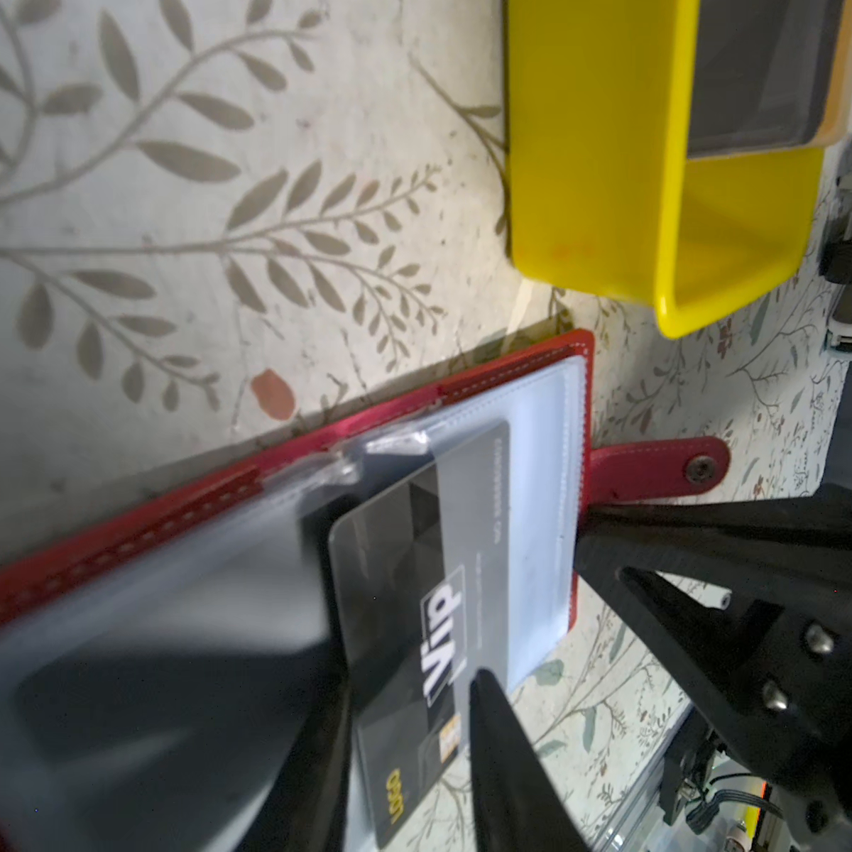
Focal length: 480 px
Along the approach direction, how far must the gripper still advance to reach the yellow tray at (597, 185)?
35 millimeters
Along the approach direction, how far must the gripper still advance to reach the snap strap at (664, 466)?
67 millimeters
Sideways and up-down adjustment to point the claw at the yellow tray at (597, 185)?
Right by 35 millimeters, then up by 85 millimeters
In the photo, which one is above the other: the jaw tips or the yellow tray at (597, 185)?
The yellow tray at (597, 185)
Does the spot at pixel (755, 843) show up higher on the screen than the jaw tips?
Nope
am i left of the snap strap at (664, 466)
Yep
